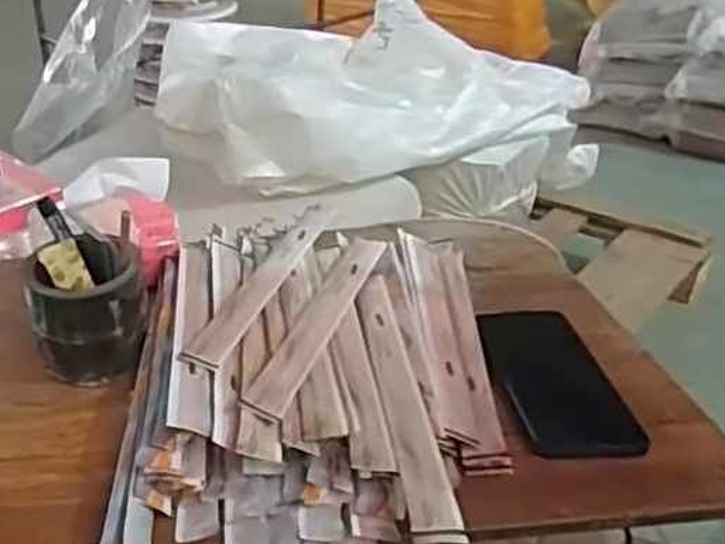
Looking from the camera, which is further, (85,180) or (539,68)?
(539,68)

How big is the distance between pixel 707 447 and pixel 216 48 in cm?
129.7

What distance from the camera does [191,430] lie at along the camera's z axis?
52.5cm

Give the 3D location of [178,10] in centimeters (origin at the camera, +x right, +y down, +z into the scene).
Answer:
(-55.3, -79.1, 237.7)

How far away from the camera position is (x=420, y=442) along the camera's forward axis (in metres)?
0.555

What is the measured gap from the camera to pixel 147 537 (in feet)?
1.649

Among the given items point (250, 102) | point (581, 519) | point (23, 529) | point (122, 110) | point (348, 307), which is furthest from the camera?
point (122, 110)

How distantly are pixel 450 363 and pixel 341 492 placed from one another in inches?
6.41

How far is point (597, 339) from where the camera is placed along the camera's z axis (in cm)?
73.3

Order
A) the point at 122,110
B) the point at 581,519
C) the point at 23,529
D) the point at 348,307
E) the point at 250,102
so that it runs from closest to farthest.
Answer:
1. the point at 23,529
2. the point at 581,519
3. the point at 348,307
4. the point at 250,102
5. the point at 122,110

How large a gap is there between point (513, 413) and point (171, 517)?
263 millimetres

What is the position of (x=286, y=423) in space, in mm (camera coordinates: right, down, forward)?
(-53, 102, 549)

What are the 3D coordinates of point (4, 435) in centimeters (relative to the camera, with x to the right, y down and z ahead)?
(-26.9, 12.6, 57.0)

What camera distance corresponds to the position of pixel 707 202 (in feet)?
6.716

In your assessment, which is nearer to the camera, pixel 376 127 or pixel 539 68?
pixel 376 127

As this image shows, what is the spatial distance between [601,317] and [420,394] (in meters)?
0.233

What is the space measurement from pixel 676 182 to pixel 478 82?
1.852 ft

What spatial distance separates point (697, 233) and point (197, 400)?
1.705 meters

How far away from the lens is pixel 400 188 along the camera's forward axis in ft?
5.230

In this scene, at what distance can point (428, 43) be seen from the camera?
6.097 ft

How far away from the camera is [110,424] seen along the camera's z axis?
0.596m

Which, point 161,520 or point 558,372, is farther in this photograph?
point 558,372

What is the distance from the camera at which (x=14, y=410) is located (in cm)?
59.1
